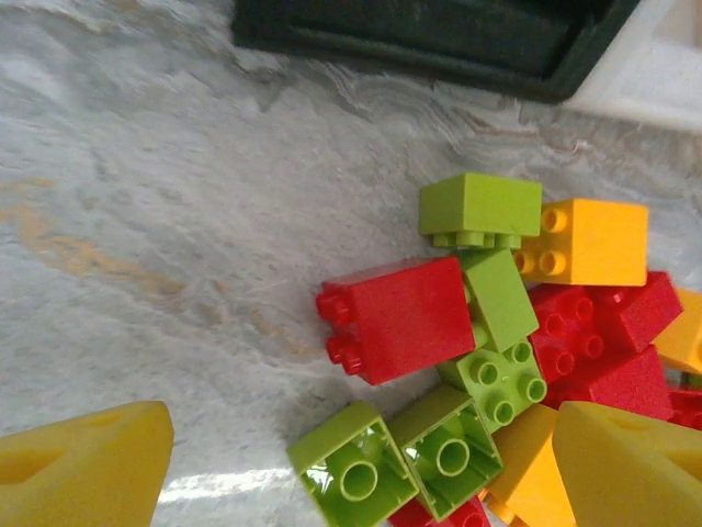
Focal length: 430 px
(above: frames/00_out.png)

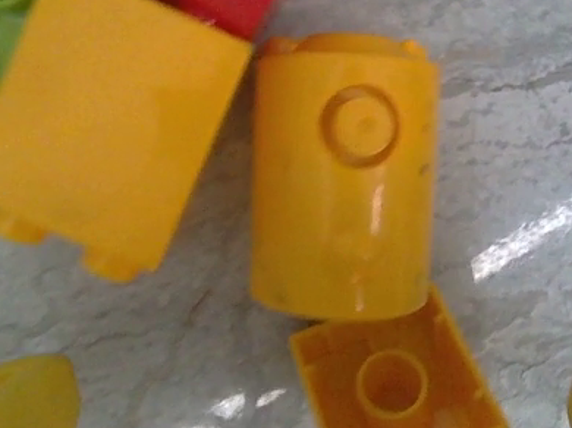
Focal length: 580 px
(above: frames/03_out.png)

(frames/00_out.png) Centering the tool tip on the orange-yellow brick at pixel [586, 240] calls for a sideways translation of 8.2 centimeters right.
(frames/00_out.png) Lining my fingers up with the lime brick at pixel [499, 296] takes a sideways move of 4.6 centimeters right.
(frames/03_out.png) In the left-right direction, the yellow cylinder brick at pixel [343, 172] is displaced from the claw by 0.3 centimeters right.
